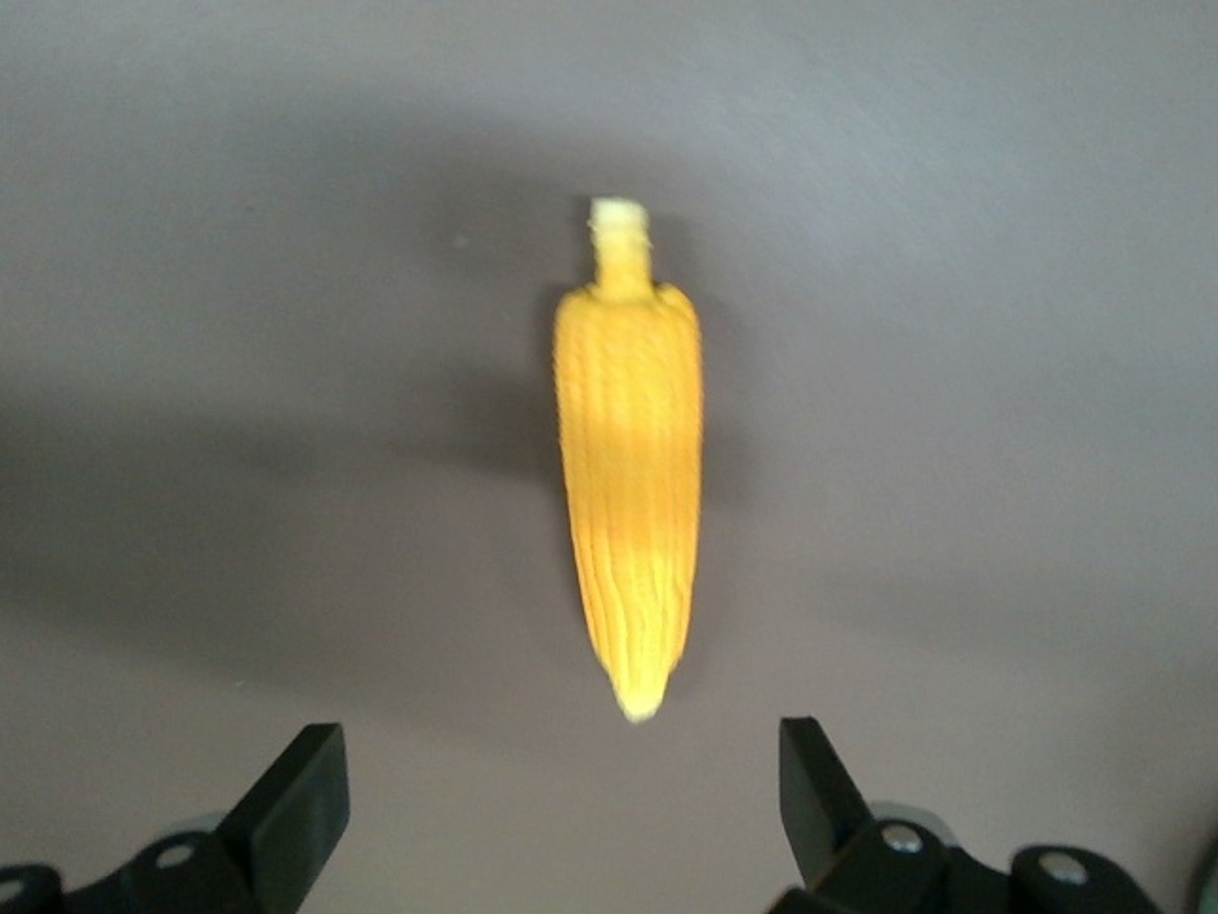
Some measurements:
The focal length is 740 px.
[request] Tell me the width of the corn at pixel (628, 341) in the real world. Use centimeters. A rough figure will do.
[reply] around 5 cm
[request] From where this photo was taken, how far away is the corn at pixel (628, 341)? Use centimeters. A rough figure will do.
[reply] around 24 cm
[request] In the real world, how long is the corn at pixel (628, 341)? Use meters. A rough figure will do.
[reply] around 0.20 m
